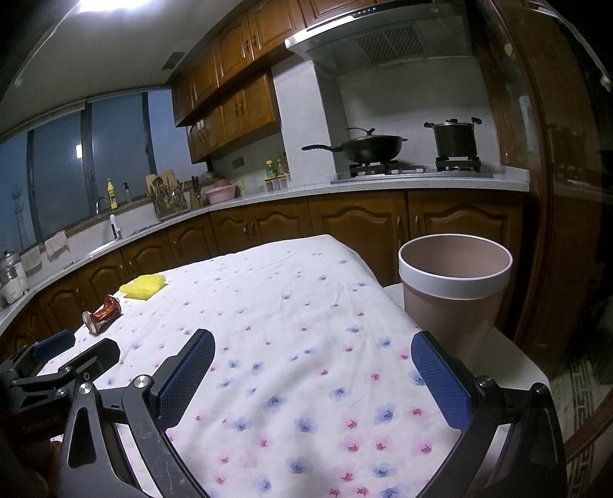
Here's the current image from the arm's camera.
Tell me how far into the scene the spot at pixel x=180, y=87 sits, measured from the camera. Reply in plain English.
Answer: The z-distance from the camera to the spot at pixel x=180, y=87 is 149.7 centimetres.
For the log: distance between the spot at pixel x=230, y=90 and the spot at pixel x=338, y=363? Reply in plain English.
Answer: The distance from the spot at pixel x=230, y=90 to the spot at pixel x=338, y=363 is 189.8 centimetres.
Tell me the distance from the viewpoint to the spot at pixel x=378, y=161. Reply in plain English.
Answer: The spot at pixel x=378, y=161 sits 106.1 centimetres from the camera.
Say how far the spot at pixel x=180, y=87 is from the spot at pixel x=336, y=368. Reply in plain English.
Answer: Taking depth into account, the spot at pixel x=180, y=87 and the spot at pixel x=336, y=368 are 251.5 centimetres apart.
What's the z-distance of the spot at pixel x=343, y=92 from the camera? Reply in plain English.
Answer: The picture puts the spot at pixel x=343, y=92 at a depth of 122.4 centimetres.
In this picture, how far from the camera is the spot at pixel x=336, y=368? Reply in plain English.
Answer: The z-distance from the camera to the spot at pixel x=336, y=368 is 20.7 centimetres.
